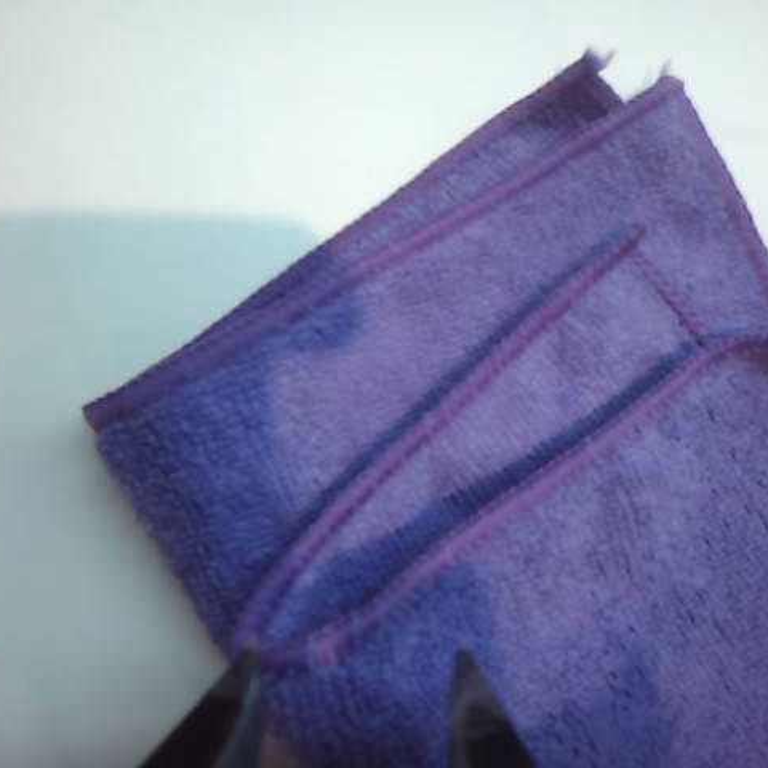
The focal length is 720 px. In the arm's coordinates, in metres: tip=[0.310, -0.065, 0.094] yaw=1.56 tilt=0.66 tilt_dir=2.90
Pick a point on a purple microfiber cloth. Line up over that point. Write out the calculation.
Purple microfiber cloth: at (693, 592)
Going straight down, the gripper lands at: (338, 621)
Offset right in the picture ≈ 0.075 m
Offset up in the picture ≈ 0.004 m
Picture right, in the arm's axes = (cos(yaw), sin(yaw)) = (cos(1.56), sin(1.56)) = (0.011, 1.000)
Picture up, in the arm's axes = (-sin(yaw), cos(yaw)) = (-1.000, 0.011)
Move = offset right × picture right + offset up × picture up = 0.075 × (0.011, 1.000) + 0.004 × (-1.000, 0.011) = (-0.003, 0.075) m
New position = tip + move = (0.310, -0.065) + (-0.003, 0.075) = (0.307, 0.010) m
Distance to move = √((-0.003)² + 0.075²) = 0.075 m
Lined up already (within 0.02 m)? 0.075 ≥ 0.02, so no
